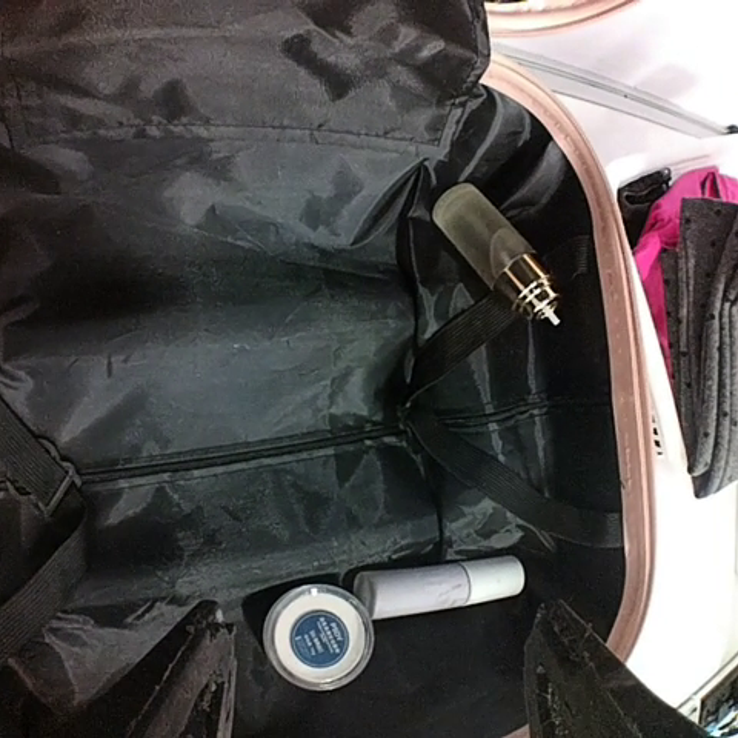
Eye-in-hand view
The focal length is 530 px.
Measured from the camera, what are the coordinates of the blue label along x right, y up, z backward? Please use inches.

-1.6, -6.2, -10.8

With the camera at the origin and axes x right, y up, z backward, what are the coordinates of the white tube in inches?

1.3, -5.7, -12.4

Output the position of the frosted perfume bottle minus the position of the fingertips, along camera axes x right, y up, z backward, in inches.

2.7, 4.6, -8.4

